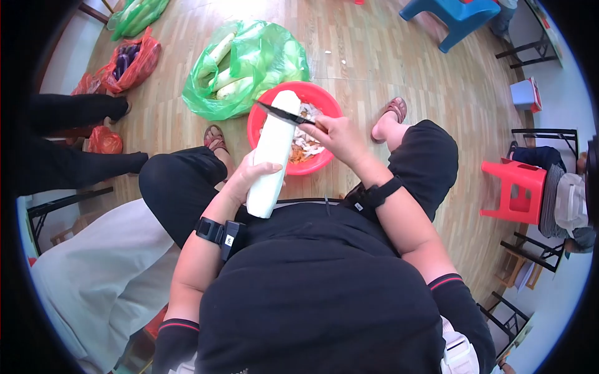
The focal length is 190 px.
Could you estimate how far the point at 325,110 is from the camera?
0.683 meters

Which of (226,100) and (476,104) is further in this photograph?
(476,104)

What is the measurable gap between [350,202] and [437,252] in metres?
0.199

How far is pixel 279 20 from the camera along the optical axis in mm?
636

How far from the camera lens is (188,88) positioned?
46.7 cm

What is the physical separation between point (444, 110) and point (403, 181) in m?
0.773

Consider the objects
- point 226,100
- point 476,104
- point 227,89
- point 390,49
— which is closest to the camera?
point 226,100

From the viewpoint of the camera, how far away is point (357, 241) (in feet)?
0.868

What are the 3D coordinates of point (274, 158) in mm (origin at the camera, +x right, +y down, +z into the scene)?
(-62, -45, 340)

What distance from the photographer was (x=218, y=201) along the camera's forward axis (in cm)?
30.7

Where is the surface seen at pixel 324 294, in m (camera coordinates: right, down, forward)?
(0.015, 0.107, 0.163)

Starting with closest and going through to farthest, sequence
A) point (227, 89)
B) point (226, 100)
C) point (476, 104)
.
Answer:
1. point (226, 100)
2. point (227, 89)
3. point (476, 104)

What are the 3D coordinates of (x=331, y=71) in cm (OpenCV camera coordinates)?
(8.9, -46.2, 69.1)

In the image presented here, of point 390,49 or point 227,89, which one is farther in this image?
point 390,49

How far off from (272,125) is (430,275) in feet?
1.193

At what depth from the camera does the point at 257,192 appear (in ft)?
1.039

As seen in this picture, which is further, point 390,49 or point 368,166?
point 390,49

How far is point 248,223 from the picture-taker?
13.07 inches

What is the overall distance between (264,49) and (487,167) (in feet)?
4.557

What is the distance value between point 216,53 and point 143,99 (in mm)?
449

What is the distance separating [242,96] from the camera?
0.483m

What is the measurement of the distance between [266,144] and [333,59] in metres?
0.599

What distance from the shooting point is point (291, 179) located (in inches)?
29.08
